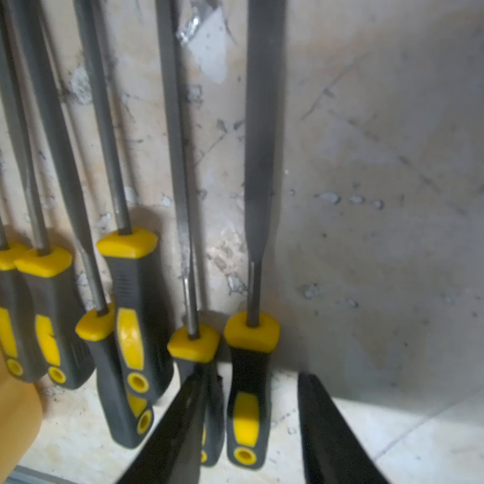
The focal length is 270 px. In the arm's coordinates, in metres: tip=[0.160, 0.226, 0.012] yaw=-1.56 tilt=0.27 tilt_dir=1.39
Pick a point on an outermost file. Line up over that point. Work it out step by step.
Outermost file: at (250, 402)
Spot straight below the gripper: (254, 395)
Offset right in the picture ≈ 0.000 m
Offset up in the picture ≈ 0.004 m
Picture right, in the arm's axes = (cos(yaw), sin(yaw)) = (cos(-1.56), sin(-1.56)) = (0.011, -1.000)
Picture up, in the arm's axes = (-sin(yaw), cos(yaw)) = (1.000, 0.011)
Move = offset right * picture right + offset up * picture up = 0.000 * (0.011, -1.000) + 0.004 * (1.000, 0.011) = (0.004, 0.000) m
Target = tip + move = (0.160, 0.226) + (0.004, 0.000) = (0.164, 0.226) m
Distance to move = sqrt(0.004^2 + 0.000^2) = 0.004 m
Lined up already (within 0.02 m)? 0.004 < 0.02, so yes
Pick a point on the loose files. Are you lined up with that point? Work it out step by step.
Loose files: at (134, 294)
Spot straight below the gripper: (254, 395)
Offset right in the picture ≈ -0.039 m
Offset up in the picture ≈ 0.034 m
Picture right, in the arm's axes = (cos(yaw), sin(yaw)) = (cos(-1.56), sin(-1.56)) = (0.011, -1.000)
Picture up, in the arm's axes = (-sin(yaw), cos(yaw)) = (1.000, 0.011)
Move = offset right * picture right + offset up * picture up = -0.039 * (0.011, -1.000) + 0.034 * (1.000, 0.011) = (0.034, 0.039) m
Target = tip + move = (0.160, 0.226) + (0.034, 0.039) = (0.194, 0.265) m
Distance to move = sqrt(0.034^2 + 0.039^2) = 0.052 m
Lined up (within 0.02 m)? 0.052 >= 0.02, so no
